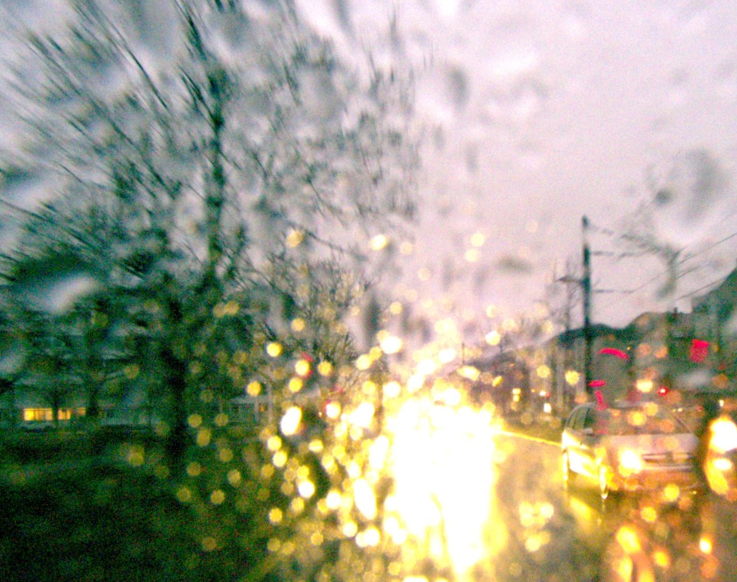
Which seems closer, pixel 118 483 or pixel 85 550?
pixel 85 550

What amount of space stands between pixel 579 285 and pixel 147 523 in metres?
16.8

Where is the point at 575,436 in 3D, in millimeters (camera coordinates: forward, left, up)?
(10019, -3950, -2676)

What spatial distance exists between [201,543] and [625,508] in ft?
21.1

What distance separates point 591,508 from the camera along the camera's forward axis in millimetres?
8365

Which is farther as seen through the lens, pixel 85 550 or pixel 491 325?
pixel 491 325

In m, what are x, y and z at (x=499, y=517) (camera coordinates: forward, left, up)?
(7.89, -1.99, -3.35)

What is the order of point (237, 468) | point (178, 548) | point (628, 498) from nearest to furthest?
1. point (178, 548)
2. point (628, 498)
3. point (237, 468)

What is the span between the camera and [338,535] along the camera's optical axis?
7429mm

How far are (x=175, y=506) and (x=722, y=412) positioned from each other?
54523 millimetres

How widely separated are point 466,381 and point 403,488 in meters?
47.4

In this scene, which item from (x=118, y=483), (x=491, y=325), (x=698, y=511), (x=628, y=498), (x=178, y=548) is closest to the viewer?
(x=178, y=548)

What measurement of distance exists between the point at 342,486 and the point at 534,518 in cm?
470

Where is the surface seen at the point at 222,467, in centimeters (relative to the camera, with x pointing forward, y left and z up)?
(1702, 424, -526)

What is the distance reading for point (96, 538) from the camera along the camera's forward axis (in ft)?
24.6

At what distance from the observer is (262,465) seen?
55.2 feet

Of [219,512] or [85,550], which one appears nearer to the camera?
[85,550]

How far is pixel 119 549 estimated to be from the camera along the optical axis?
6835mm

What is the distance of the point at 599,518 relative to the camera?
8.36 metres

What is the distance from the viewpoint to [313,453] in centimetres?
2142

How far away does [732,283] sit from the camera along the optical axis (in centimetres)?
7140

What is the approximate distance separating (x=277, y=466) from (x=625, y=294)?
13.7 meters

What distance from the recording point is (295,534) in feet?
23.2
